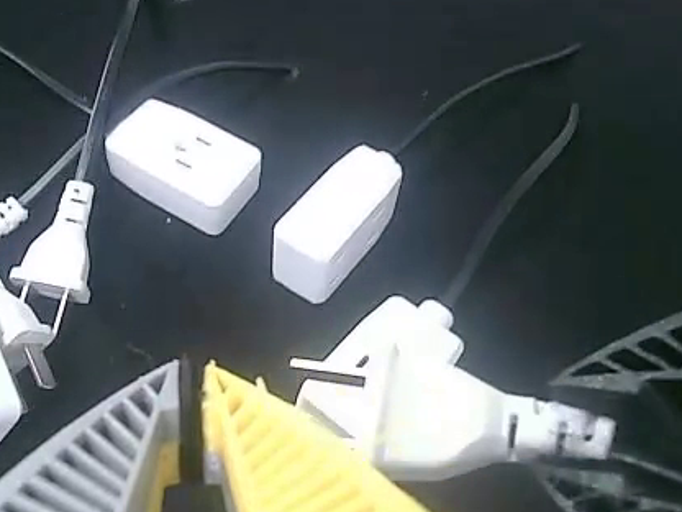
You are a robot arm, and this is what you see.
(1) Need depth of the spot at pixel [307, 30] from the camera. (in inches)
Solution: ~12.3 inches
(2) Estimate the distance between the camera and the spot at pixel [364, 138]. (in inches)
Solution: ~11.2 inches
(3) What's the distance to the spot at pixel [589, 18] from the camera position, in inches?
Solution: ~13.5 inches
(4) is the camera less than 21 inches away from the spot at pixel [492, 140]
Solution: yes
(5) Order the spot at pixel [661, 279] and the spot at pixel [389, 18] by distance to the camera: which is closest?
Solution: the spot at pixel [661, 279]
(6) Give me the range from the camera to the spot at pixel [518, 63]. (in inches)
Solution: ~12.7 inches
